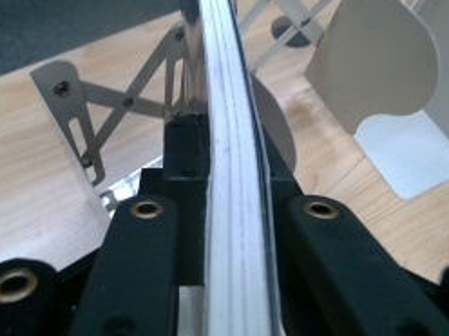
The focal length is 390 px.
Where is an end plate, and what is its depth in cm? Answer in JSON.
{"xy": [413, 62], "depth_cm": 25.9}
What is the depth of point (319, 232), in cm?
6.6
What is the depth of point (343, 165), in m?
0.36
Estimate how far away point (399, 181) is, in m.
0.35
